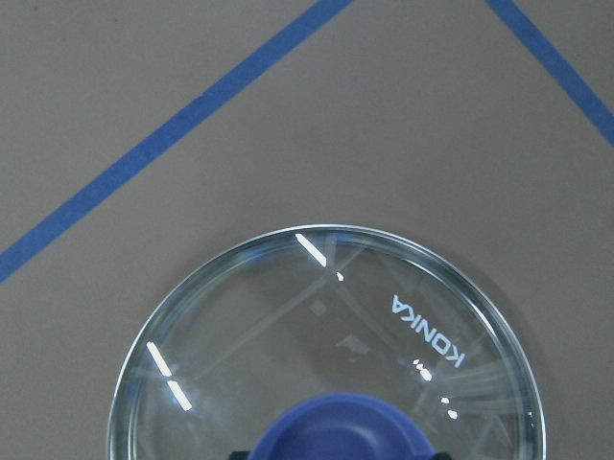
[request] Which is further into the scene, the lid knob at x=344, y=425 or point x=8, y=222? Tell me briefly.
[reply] Point x=8, y=222 is further.
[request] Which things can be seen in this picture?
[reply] A glass lid with a blue knob, and blue lines on a grey surface
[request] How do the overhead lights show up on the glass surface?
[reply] They show up as bright white streaks reflected on the glass.
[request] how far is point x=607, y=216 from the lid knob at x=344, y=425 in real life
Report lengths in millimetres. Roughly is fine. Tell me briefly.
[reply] I'd say 152 mm.
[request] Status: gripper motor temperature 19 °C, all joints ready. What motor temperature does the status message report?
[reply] 19 °C
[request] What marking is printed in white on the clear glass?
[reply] The word "KONKA" is printed on it in white letters.
